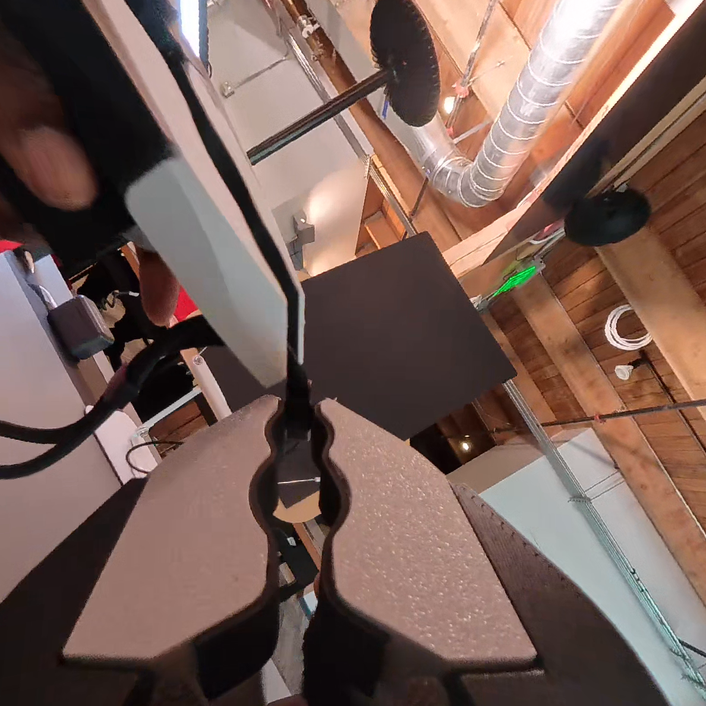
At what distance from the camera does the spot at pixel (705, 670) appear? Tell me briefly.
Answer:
From the lens, the spot at pixel (705, 670) is about 178.9 inches away.
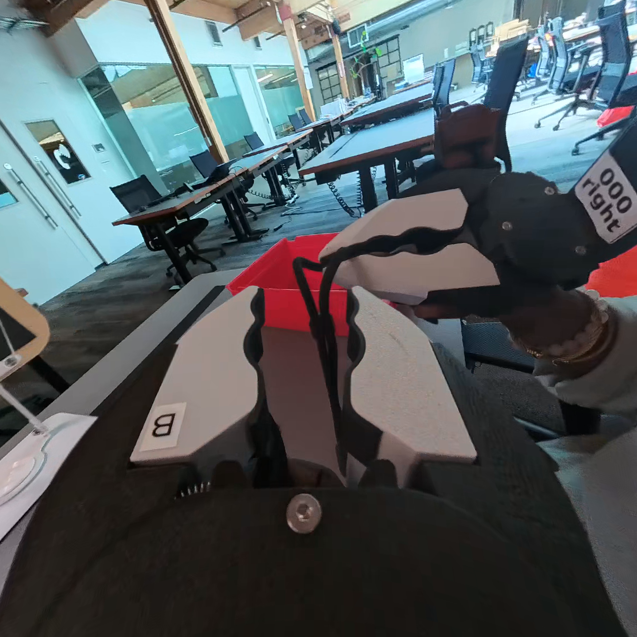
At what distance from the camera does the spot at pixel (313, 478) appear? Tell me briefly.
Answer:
From the lens, the spot at pixel (313, 478) is about 12.4 inches away.
